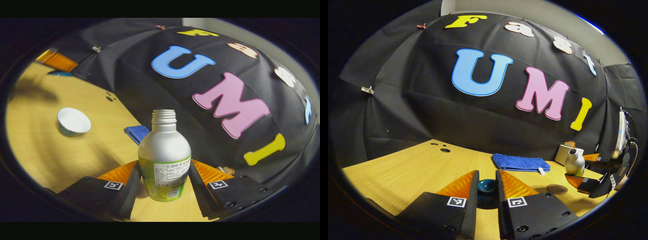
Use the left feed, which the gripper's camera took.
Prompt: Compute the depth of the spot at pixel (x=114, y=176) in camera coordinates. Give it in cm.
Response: I'd say 8.7cm.

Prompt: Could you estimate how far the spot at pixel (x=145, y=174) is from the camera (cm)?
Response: Its depth is about 10.6cm.

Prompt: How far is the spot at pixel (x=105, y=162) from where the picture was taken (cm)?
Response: Looks like 17.9cm.

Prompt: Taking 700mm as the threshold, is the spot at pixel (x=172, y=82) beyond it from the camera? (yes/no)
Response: No

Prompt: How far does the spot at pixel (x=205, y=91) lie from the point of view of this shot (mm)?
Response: It's roughly 463mm from the lens.

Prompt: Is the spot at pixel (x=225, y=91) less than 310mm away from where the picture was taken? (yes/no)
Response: No

